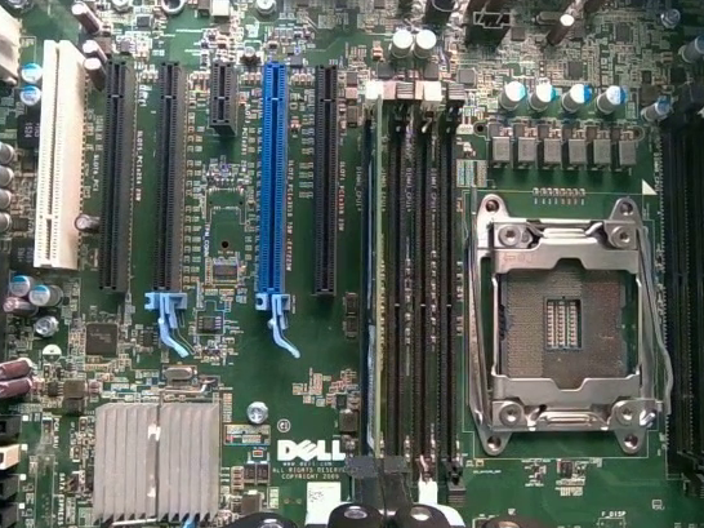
What's the spatial distance between the socket at (561, 316) and the ram at (375, 284) in inches? Round it. Leave out the unit. 3
Straight-line distance, the spot at (521, 131) to the spot at (57, 420) in inches? Round it. Leave out the unit. 9
i need the depth for the spot at (280, 458)
Report lengths in inches. Round it. Leave out the unit. 8
In this picture, how far from the camera is the ram at (375, 284) in inches? Round it. Leave out the unit. 7
camera to the socket at (561, 316) distance pls
Report lengths in inches. Round it. Leave out the unit. 8
Let me know the depth of the spot at (521, 131). Report lengths in inches. Round it. Leave out the unit. 8
distance from camera to the spot at (467, 105) in inches? Round it. Leave out the unit. 8
What is the distance between the camera and the spot at (332, 168) in inches? Round it. Leave out the unit. 8
